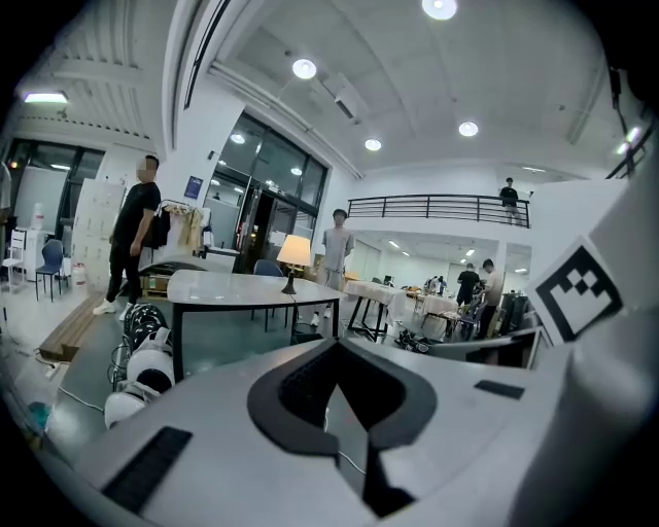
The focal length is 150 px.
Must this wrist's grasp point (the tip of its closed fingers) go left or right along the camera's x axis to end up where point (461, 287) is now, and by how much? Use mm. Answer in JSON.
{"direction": "right", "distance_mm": 3305}

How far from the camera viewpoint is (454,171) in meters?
3.776

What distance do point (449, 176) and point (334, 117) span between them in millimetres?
4020

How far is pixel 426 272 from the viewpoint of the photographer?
6291 mm

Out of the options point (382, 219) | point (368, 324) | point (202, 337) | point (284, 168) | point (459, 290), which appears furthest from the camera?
point (382, 219)

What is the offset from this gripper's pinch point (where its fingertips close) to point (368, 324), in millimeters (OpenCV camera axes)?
(638, 1071, 2539)

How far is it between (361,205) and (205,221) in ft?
16.693

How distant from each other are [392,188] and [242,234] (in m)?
5.010

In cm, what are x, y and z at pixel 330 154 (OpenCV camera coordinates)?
(-7.5, -391.0, 500.7)

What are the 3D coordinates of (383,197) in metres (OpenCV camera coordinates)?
(1.830, -2.325, 5.161)

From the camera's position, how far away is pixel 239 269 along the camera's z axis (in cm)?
331.7

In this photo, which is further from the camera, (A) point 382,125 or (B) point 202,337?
(A) point 382,125

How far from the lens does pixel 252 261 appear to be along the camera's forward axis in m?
4.002

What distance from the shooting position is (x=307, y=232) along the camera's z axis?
528.3 centimetres

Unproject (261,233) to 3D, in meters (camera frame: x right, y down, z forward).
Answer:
(-1.977, -0.814, 4.080)

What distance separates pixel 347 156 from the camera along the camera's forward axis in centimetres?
519.3

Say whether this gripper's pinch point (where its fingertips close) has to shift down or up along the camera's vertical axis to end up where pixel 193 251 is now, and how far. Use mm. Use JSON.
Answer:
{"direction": "up", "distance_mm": 279}

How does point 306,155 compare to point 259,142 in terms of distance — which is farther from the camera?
point 306,155

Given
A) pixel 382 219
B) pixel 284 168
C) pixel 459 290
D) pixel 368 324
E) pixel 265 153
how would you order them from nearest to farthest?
1. pixel 368 324
2. pixel 459 290
3. pixel 265 153
4. pixel 284 168
5. pixel 382 219

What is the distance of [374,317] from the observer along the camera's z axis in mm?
3119

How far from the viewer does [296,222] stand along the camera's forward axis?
15.989 ft

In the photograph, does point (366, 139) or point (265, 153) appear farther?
point (366, 139)

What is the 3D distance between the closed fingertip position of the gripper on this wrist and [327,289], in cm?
126.4

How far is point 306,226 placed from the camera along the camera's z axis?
17.102 feet

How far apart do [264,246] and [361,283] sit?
3150 mm

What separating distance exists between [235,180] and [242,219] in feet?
3.364

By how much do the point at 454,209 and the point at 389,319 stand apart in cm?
418.6
